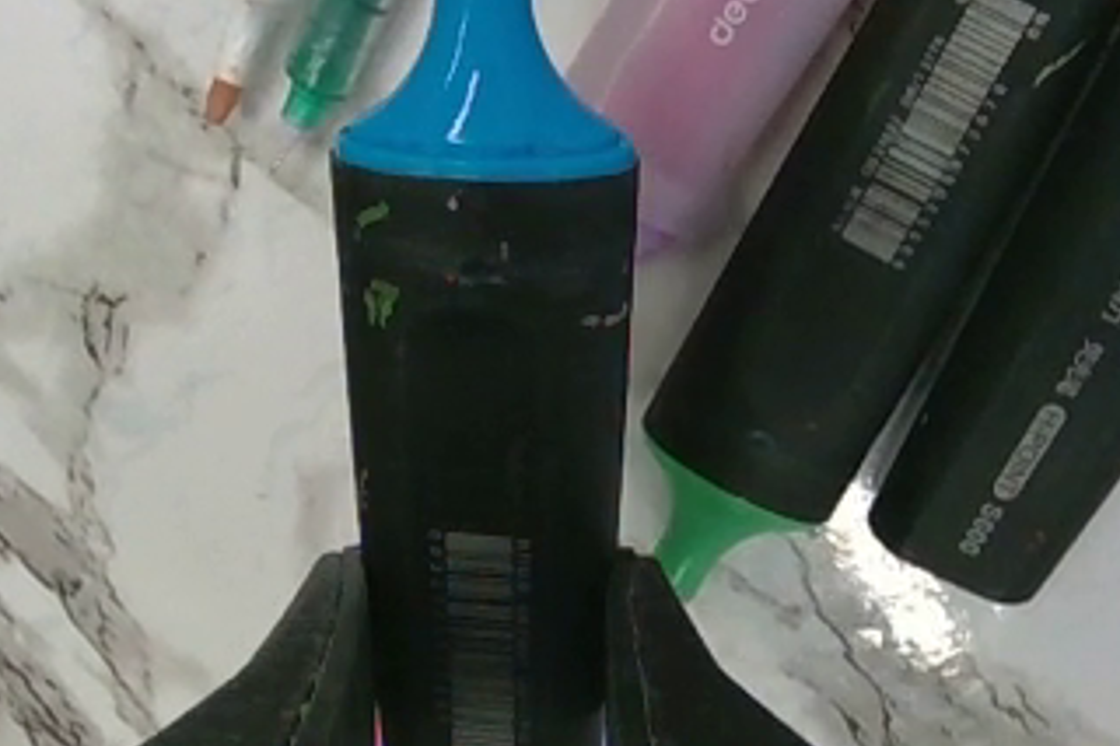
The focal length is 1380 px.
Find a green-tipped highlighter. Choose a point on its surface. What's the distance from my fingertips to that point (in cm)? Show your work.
Where the fingertips would meet: at (502, 588), depth ≈ 14.9 cm
Green-tipped highlighter: at (901, 225), depth ≈ 15.9 cm
Forward = object depth − fingertip depth = 15.9 − 14.9 = 1.0 cm
Right of the fingertips ≈ 4.6 cm
Down from the fingertips ≈ -4.0 cm
Straight-line distance = √(forward² + right² + down²) = √(1.0² + 4.6² + (-4.0)²) = 6.2 cm
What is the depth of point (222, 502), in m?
0.216
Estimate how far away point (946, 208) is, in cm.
15.7
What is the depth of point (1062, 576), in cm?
18.5
